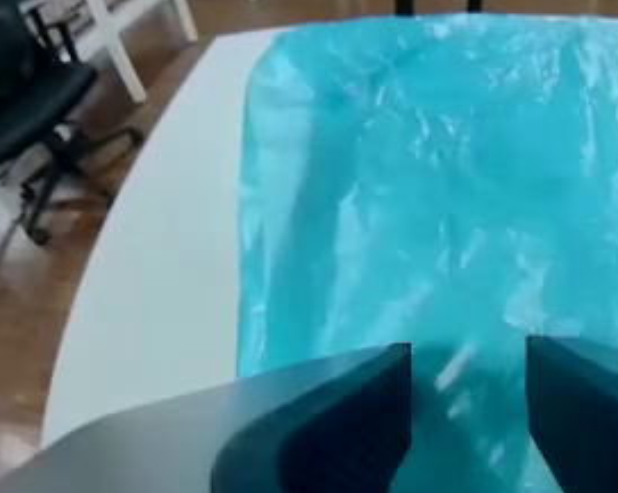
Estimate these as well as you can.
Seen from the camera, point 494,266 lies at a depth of 0.121 metres.
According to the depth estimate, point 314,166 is 0.164 metres from the camera.
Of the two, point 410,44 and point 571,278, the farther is point 410,44.
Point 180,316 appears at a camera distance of 0.153 metres.
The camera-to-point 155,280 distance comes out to 0.166 metres.
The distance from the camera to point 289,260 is 0.142 metres.
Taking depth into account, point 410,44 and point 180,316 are 0.213 metres apart.
